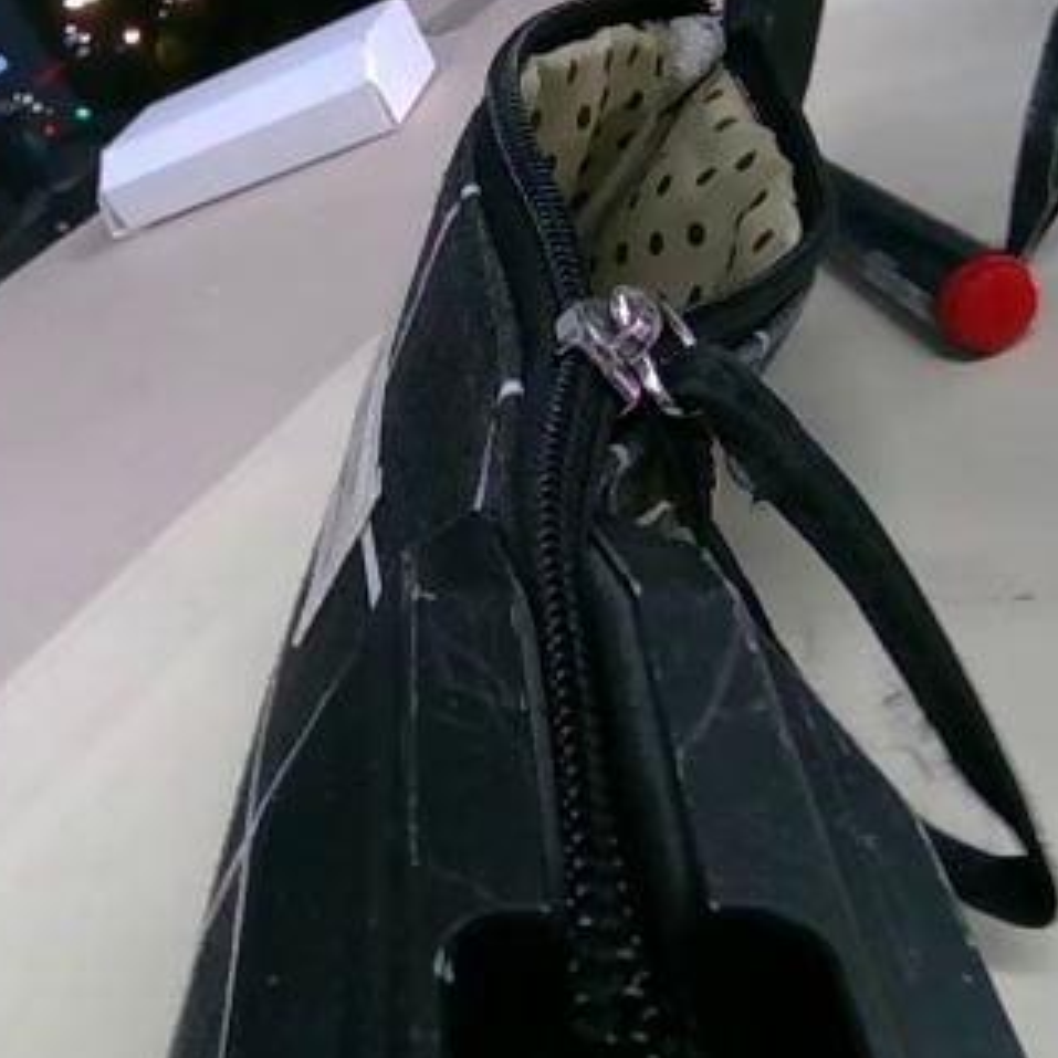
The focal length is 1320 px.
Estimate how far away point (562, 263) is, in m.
0.12
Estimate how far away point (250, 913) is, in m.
0.07
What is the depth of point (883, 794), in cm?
7.0
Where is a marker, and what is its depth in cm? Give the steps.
Pixel: (950, 286)
Opposite edges: (898, 312), (944, 224)
Size in the image = √((944 − 898)² + (312 − 224)²) = 99 px
Physical size ≈ 1.8 cm
Distance = focal length × physical size ÷ size in the image = 1320 × 1.8 ÷ 99 = 24.0 cm
